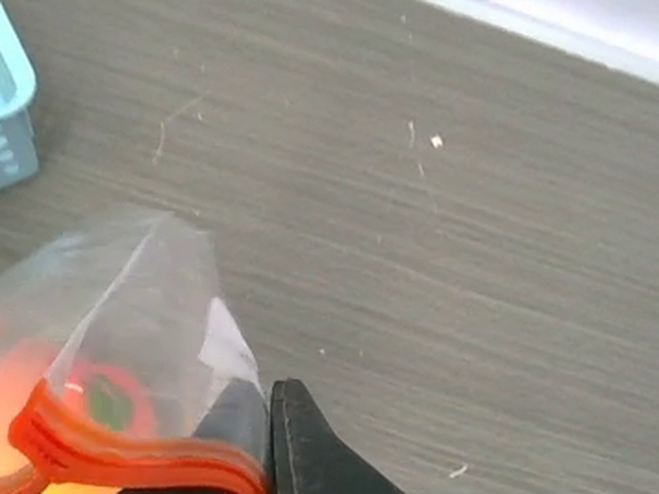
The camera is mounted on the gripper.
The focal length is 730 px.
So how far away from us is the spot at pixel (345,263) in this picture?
Close to 442 mm.

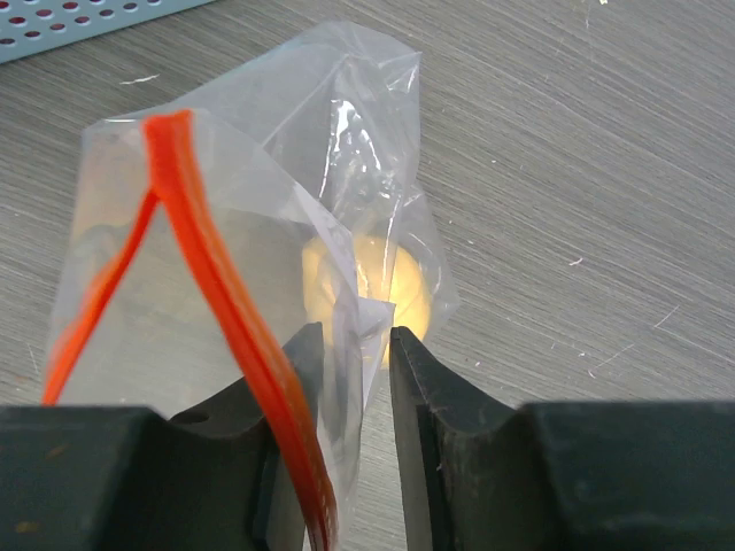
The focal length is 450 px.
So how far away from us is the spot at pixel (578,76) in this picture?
Close to 350 mm.

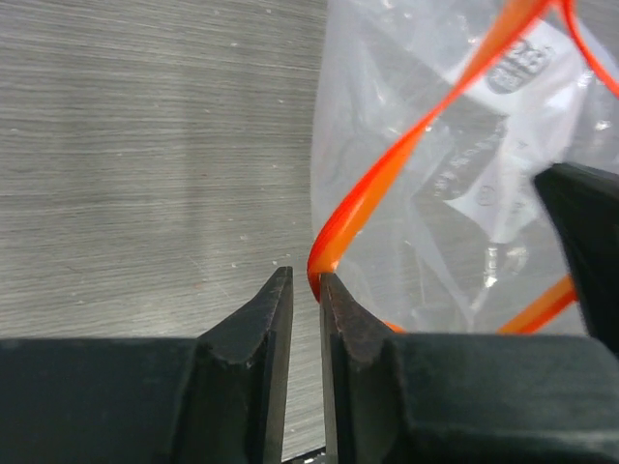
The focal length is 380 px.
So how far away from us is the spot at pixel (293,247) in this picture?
Close to 319 mm.

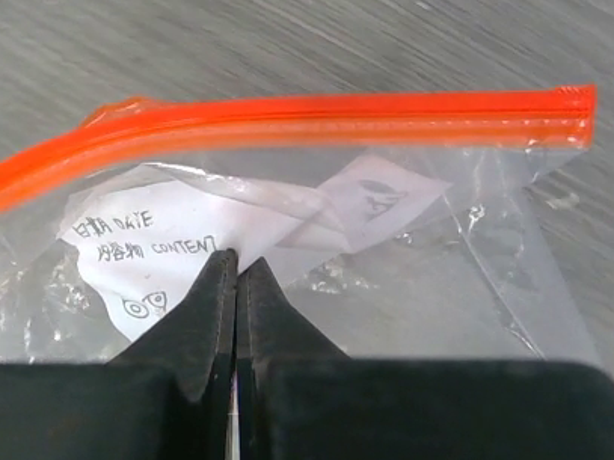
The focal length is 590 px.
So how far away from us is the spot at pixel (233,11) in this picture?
Close to 256 mm.

